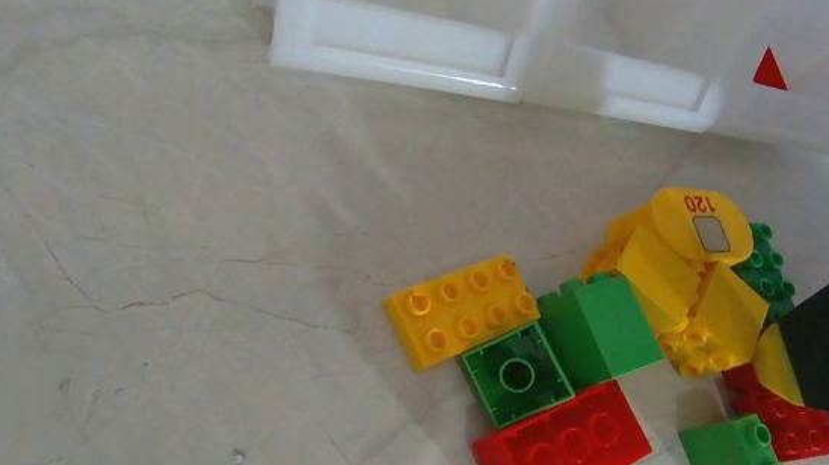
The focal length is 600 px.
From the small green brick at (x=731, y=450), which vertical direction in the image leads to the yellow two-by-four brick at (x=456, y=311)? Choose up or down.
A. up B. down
A. up
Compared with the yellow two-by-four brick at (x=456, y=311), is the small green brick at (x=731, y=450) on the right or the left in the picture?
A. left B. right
B. right
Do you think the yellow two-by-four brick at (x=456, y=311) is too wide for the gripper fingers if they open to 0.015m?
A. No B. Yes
B. Yes
